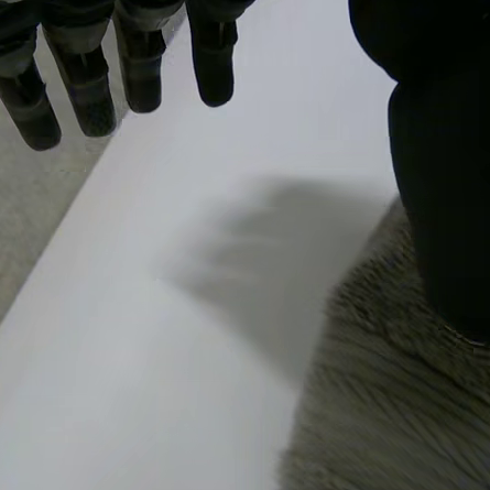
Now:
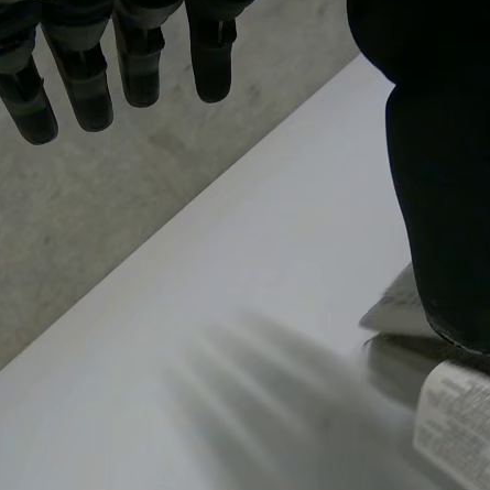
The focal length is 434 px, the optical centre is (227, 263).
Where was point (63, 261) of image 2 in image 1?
[2, 217]
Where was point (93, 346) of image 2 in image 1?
[74, 315]
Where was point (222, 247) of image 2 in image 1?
[208, 134]
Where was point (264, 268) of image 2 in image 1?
[291, 139]
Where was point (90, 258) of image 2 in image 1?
[36, 203]
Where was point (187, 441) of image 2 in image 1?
[280, 447]
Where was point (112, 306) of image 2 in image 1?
[83, 256]
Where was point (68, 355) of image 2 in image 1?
[48, 333]
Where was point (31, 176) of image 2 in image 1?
out of view
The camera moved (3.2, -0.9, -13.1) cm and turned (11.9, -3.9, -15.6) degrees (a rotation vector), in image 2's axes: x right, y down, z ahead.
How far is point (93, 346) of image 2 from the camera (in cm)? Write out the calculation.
In image 1: (74, 315)
Lens distortion: small
Without the rotation = (74, 315) rotated by (-11.9, 3.9, 15.6) degrees = (81, 366)
Disparity in y = 366 - 346 = 20 px
Pixels from centre = 366 - 263 = 103 px
Depth = (focal length × move down - pixels from centre × move ahead) / disparity = (434 × (-0.9) - 103 × (-13.1)) / 20 = (-390.6 - (-1349.3)) / 20 = 958.7 / 20 = 47.9 cm
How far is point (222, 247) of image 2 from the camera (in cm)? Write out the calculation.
In image 1: (208, 134)
Lens distortion: small
Without the rotation = (208, 134) rotated by (-11.9, 3.9, 15.6) degrees = (260, 230)
Disparity in x = 260 - 222 = 38 px
Pixels from centre = 260 - 227 = 33 px
Depth = (focal length × move right - pixels from centre × move ahead) / disparity = (434 × 3.2 - 33 × (-13.1)) / 38 = (1388.8 - (-432.3)) / 38 = 1821.1 / 38 = 47.9 cm
